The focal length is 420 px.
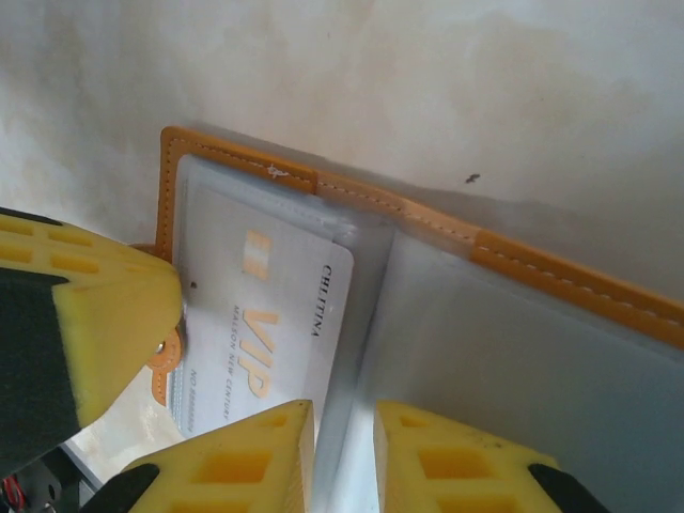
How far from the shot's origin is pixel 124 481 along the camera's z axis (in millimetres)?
61

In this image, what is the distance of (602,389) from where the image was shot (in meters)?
0.075

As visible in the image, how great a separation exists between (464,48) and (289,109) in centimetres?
4.5

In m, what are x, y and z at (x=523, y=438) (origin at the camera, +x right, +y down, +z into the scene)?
(0.037, 0.036, 0.084)

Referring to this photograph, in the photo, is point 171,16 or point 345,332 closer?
point 345,332

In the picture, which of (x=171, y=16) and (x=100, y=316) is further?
(x=171, y=16)

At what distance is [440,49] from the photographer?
0.084 m

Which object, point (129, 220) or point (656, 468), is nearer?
point (656, 468)

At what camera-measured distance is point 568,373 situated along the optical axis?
0.078 meters

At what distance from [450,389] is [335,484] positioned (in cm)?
4.6

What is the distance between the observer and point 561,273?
0.078m

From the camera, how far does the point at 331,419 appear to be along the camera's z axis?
10.3 cm

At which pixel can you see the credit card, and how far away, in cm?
[262, 321], 10.7 cm

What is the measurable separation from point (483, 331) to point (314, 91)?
0.222 ft

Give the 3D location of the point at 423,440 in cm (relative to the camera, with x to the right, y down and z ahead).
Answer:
(1.4, 3.1, 7.1)

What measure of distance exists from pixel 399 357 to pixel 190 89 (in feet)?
0.318

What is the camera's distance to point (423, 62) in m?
0.086

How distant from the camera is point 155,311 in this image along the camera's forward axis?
0.109m
